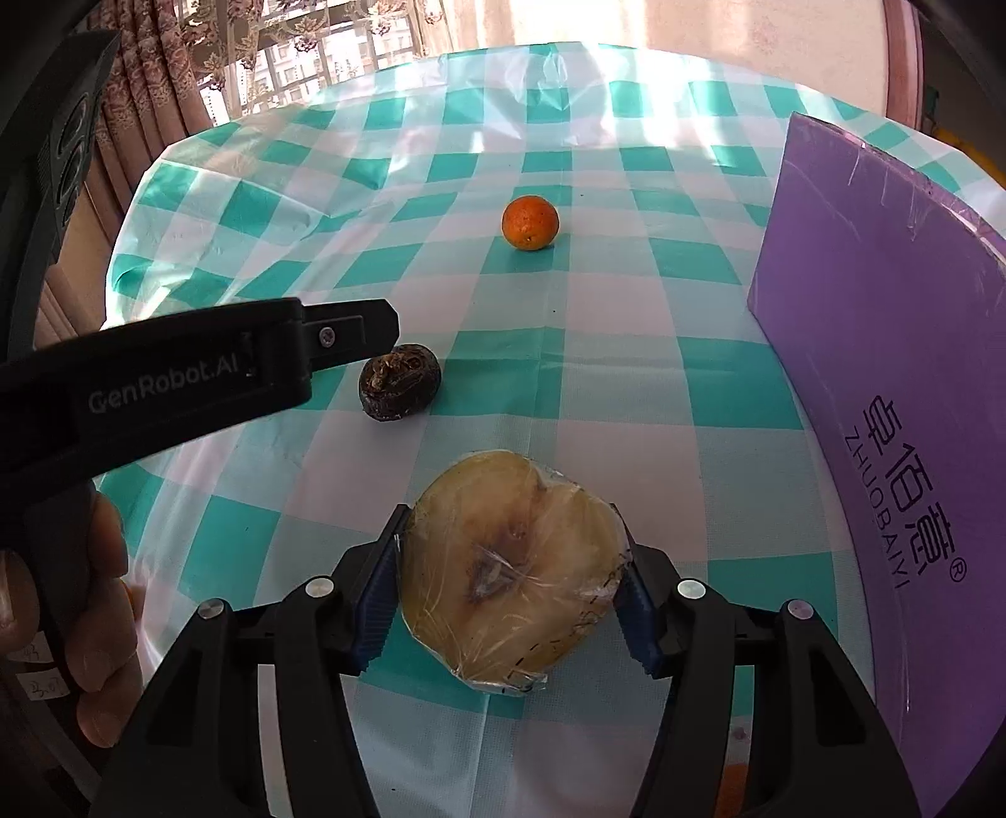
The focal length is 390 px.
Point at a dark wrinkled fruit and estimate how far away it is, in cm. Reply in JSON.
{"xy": [400, 382], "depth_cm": 15.6}
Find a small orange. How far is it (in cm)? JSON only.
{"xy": [529, 217], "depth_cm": 22.0}
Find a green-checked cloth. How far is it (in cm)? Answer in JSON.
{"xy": [613, 356], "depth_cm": 17.5}
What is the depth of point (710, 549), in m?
0.115
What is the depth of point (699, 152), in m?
0.329
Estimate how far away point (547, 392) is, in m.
0.166
